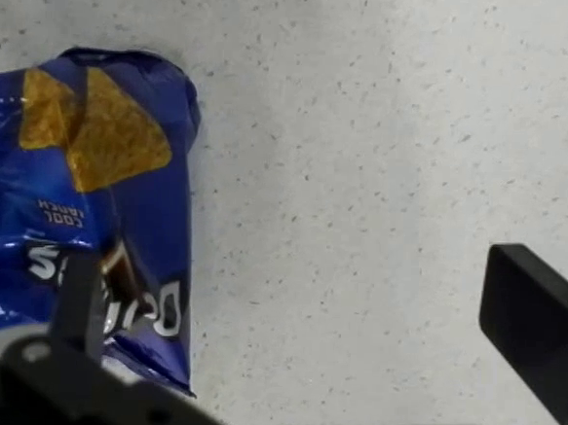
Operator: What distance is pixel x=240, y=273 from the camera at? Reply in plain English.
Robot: It's roughly 0.333m from the lens.
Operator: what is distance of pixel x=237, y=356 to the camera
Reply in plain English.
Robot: 0.350m.
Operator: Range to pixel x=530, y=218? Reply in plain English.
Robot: Roughly 0.417m.
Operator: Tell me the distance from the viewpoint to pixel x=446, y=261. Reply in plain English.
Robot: About 0.401m from the camera.
